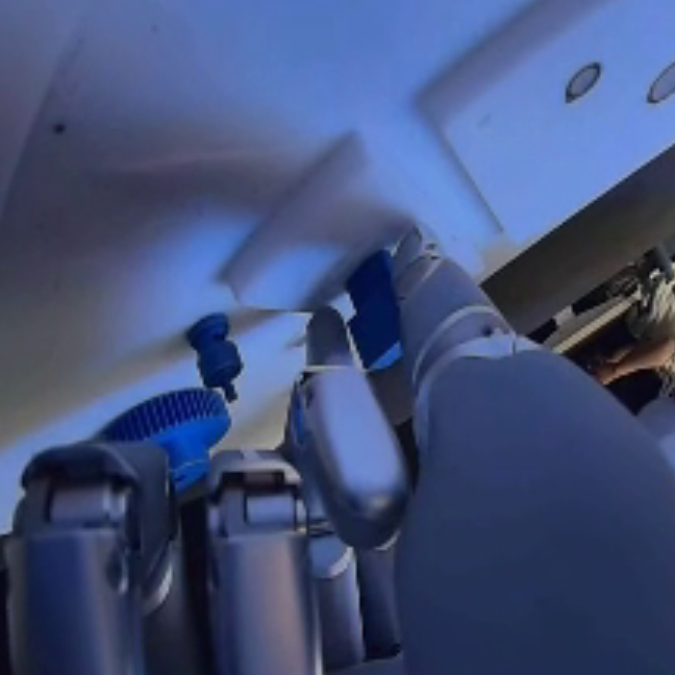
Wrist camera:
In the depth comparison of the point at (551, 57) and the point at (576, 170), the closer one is the point at (551, 57).
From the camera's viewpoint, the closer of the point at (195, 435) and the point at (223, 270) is the point at (223, 270).
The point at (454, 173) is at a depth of 131 mm.
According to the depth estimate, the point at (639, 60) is 95 mm from the camera.
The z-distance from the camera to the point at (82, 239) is 82 mm.
